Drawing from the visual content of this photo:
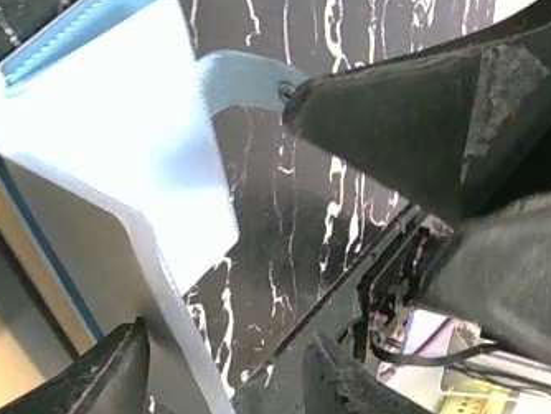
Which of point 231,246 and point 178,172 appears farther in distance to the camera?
point 231,246

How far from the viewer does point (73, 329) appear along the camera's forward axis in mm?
173

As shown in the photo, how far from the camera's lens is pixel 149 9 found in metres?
0.182

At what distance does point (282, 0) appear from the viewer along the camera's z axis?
10.62 inches

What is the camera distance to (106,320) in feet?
0.525

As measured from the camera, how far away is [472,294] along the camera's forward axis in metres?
0.107

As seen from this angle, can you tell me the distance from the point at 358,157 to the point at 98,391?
4.23 inches

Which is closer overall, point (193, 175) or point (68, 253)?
point (68, 253)

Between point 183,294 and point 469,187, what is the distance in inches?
4.27

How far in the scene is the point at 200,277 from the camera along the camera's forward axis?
25.0cm

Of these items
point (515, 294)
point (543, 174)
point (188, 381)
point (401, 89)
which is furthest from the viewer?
point (543, 174)

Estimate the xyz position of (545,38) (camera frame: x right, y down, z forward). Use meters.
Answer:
(0.074, -0.046, 0.186)

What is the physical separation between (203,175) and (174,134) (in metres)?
0.022

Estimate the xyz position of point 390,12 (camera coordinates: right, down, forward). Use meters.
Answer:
(0.066, -0.112, 0.389)

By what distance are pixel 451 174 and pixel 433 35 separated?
0.309 meters

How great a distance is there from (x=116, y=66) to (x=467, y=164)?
0.344 feet

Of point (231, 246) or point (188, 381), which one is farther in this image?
point (231, 246)

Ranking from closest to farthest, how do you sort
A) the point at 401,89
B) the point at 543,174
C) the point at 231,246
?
the point at 401,89 < the point at 543,174 < the point at 231,246

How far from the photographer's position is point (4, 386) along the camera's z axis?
0.503 feet

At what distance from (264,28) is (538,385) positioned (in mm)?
682

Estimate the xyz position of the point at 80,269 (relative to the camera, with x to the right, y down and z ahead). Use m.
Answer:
(-0.047, 0.015, 0.153)

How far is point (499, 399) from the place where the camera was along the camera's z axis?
0.843 m

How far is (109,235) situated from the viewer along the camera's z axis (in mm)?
123
